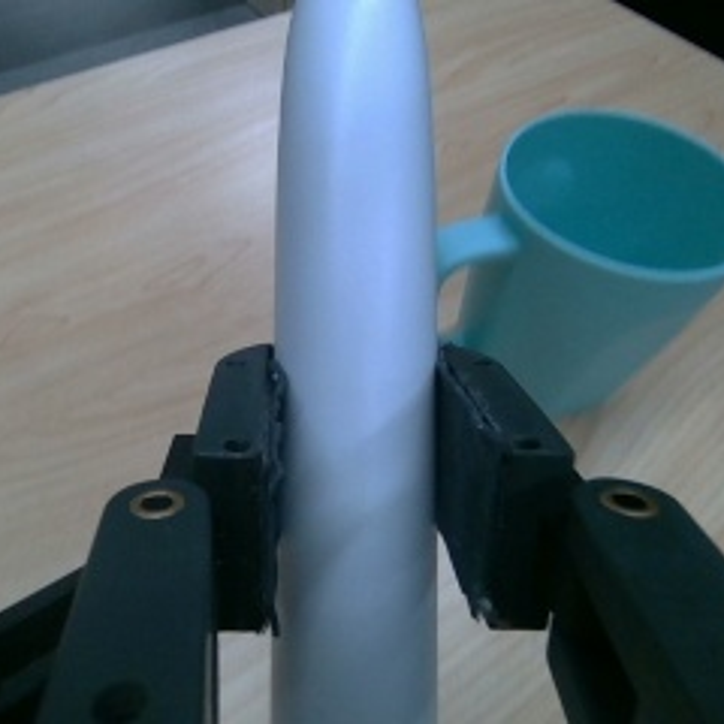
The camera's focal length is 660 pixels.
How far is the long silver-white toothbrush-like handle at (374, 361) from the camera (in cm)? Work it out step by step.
Real span ≈ 2.3 cm
Edges: (279, 361), (432, 361)
Span in pixels = 432 - 279 = 153 px
Depth = focal length * real span / span in pixels = 660 * 2.3 / 153 = 9.9 cm
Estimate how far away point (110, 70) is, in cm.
41.8
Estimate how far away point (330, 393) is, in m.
0.09
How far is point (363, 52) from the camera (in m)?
0.10
